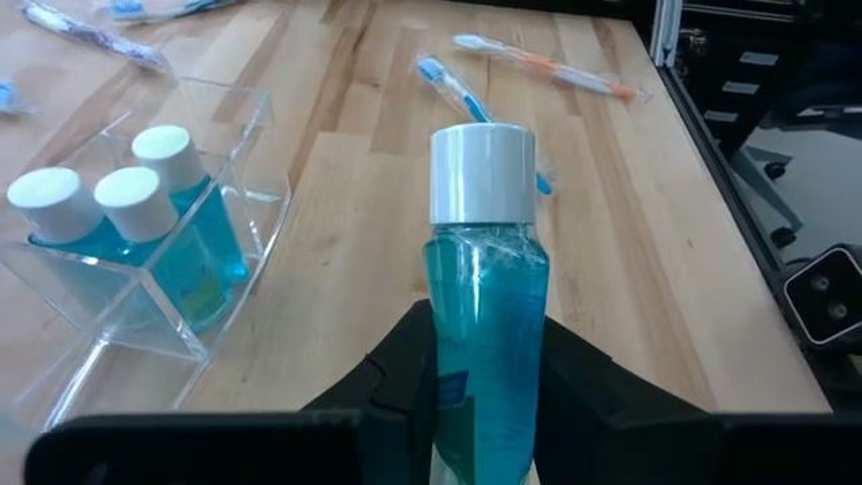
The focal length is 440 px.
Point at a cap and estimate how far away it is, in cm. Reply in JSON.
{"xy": [482, 152], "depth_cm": 8.3}
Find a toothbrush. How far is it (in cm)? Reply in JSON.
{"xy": [474, 42], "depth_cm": 43.9}
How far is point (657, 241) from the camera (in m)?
0.300
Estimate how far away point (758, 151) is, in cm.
166.4
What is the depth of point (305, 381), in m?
0.219
